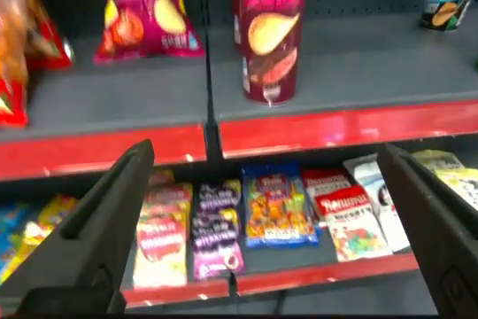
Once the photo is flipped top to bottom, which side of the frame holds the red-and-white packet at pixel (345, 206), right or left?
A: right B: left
A
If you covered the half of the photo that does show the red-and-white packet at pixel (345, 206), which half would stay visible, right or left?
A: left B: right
A
